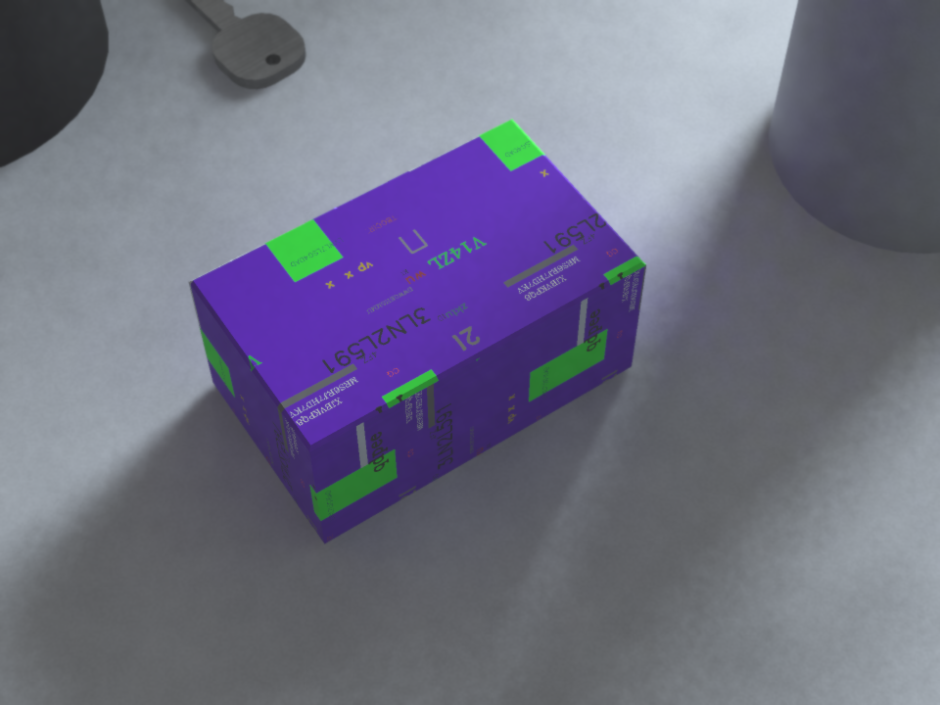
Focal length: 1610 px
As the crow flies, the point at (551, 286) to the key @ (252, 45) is one hundred thirty-two millimetres.
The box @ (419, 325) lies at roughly three hundred twenty-three millimetres from the camera.
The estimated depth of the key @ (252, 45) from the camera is four hundred seventeen millimetres.
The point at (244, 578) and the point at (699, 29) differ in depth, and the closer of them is the point at (244, 578).
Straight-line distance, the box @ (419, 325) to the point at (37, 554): ninety-five millimetres.
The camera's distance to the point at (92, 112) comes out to four hundred eight millimetres.
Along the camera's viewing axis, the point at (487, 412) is three hundred thirty-eight millimetres out.
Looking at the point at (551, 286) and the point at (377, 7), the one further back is the point at (377, 7).
